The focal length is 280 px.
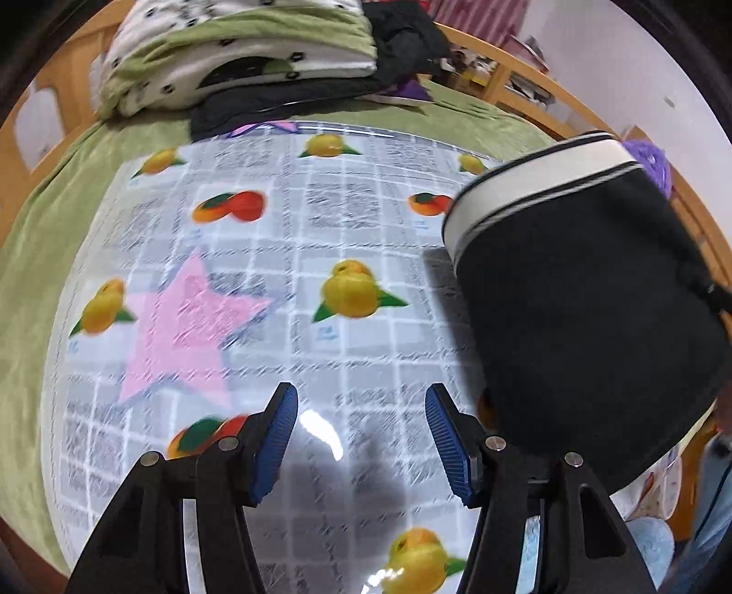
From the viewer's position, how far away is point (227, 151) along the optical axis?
308mm

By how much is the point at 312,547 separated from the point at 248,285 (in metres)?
0.212

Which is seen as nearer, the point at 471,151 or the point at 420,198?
the point at 420,198

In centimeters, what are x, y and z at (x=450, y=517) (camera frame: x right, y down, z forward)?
(6.8, 15.3, 16.6)

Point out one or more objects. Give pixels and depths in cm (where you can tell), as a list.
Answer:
- purple plush toy [654, 160]
- fruit-print plastic sheet [283, 256]: 24.8 cm

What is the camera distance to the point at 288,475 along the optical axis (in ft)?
0.538

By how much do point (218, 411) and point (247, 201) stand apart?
0.219m

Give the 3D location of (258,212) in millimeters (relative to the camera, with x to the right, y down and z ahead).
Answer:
(-107, -110, 268)

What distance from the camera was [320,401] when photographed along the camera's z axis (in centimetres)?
19.4

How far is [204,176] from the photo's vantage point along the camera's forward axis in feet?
0.920

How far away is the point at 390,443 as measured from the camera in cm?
18.9

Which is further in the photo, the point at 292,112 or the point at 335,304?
the point at 292,112

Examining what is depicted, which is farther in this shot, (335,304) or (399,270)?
(399,270)

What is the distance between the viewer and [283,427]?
96mm

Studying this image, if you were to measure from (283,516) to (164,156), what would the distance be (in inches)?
17.92

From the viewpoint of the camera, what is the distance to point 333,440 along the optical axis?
182 millimetres

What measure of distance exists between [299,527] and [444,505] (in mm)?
107

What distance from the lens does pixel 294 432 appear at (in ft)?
0.589
